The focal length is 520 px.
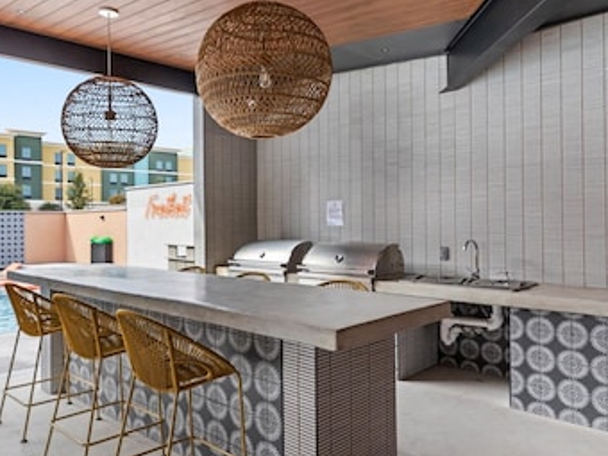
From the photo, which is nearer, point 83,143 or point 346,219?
point 83,143

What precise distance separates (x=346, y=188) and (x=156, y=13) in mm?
2263

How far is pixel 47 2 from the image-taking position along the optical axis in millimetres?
3119

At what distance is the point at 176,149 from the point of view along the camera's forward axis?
2184 centimetres

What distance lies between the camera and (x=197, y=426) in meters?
2.67

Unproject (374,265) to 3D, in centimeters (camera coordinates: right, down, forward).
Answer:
(52, 28, 399)

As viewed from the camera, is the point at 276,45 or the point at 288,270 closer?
the point at 276,45

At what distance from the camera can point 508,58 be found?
12.7ft

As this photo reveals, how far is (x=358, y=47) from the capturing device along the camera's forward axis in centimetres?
413

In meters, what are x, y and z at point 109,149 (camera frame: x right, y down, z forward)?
(-1.11, -0.45, 2.84)

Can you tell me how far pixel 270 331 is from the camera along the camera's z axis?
1.83 m

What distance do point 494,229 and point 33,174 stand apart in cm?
2406

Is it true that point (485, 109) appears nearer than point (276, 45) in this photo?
No

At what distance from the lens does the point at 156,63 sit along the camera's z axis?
14.7 ft

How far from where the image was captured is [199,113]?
4.86 metres

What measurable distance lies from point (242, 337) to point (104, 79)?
1635 mm

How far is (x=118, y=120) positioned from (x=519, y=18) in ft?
7.29

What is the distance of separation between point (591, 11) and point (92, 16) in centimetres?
333

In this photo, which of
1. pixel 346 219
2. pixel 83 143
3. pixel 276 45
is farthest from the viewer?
pixel 346 219

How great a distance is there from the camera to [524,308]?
3295mm

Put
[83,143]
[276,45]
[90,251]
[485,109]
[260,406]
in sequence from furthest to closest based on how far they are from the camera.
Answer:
[90,251], [485,109], [83,143], [260,406], [276,45]

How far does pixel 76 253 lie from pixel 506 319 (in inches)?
454

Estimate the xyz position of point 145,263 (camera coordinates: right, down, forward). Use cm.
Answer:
(-265, 59, 845)
